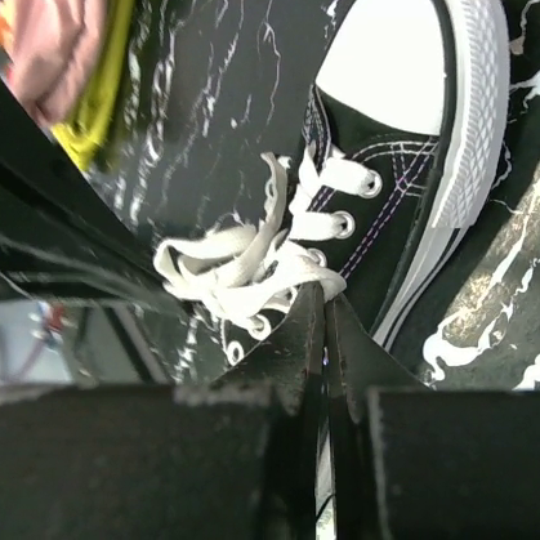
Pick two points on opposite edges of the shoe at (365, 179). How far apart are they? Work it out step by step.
Actual size ≈ 14.1 cm
Opposite edges: (247, 331), (500, 8)
Apparent size = sqrt((500 - 247)^2 + (331 - 8)^2) = 410 px
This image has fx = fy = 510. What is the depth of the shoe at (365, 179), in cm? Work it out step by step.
Depth = focal length * actual size / apparent size = 510 * 14.1 / 410 = 17.5 cm
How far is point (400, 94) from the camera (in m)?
0.166
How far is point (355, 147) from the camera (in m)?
0.170
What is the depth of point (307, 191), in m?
0.185
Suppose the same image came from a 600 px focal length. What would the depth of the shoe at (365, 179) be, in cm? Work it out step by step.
Depth = focal length * actual size / apparent size = 600 * 14.1 / 410 = 20.6 cm
